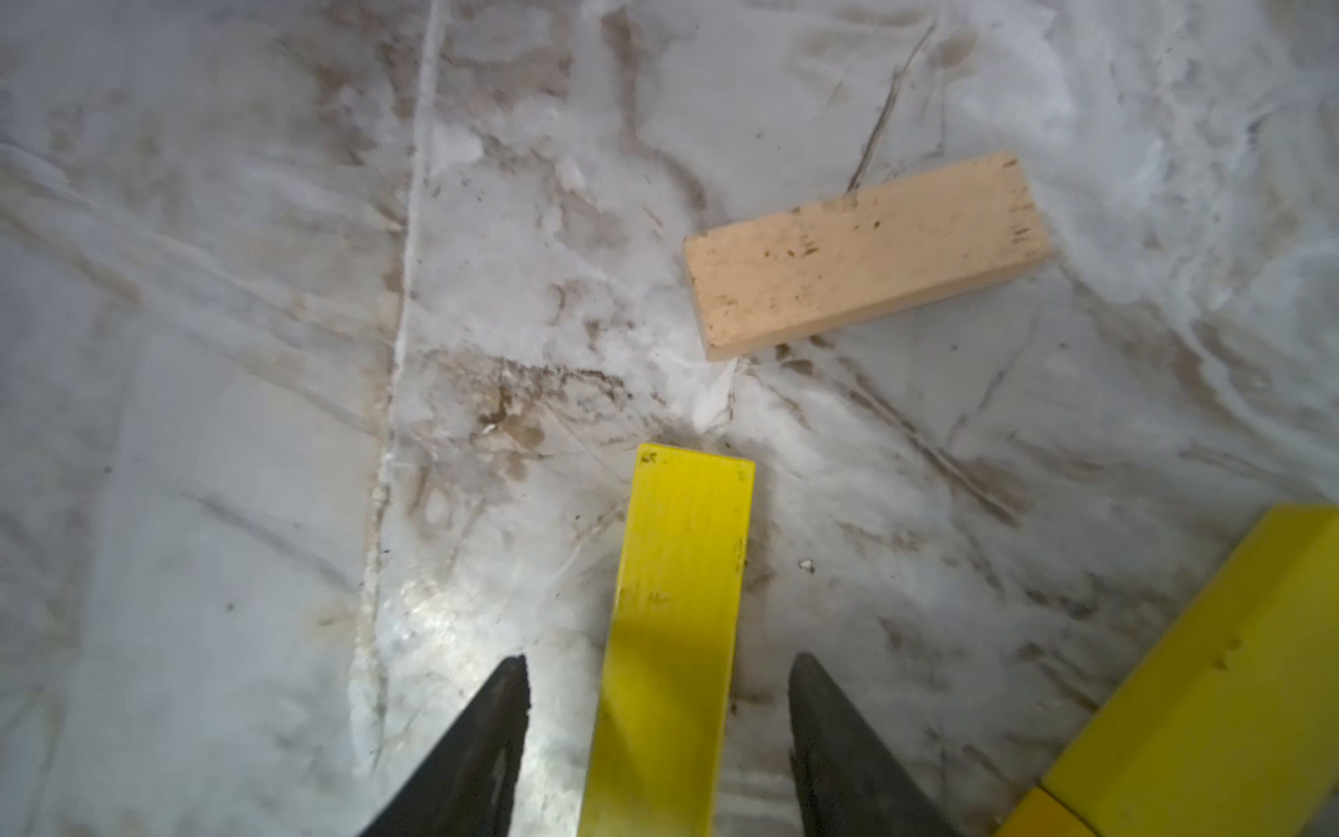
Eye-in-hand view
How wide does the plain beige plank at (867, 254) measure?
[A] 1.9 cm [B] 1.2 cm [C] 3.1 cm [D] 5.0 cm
C

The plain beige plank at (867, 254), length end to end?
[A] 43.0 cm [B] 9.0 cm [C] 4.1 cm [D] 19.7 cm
B

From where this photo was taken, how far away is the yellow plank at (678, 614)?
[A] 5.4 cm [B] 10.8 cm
B

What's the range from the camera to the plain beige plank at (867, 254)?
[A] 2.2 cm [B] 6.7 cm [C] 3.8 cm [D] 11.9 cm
D

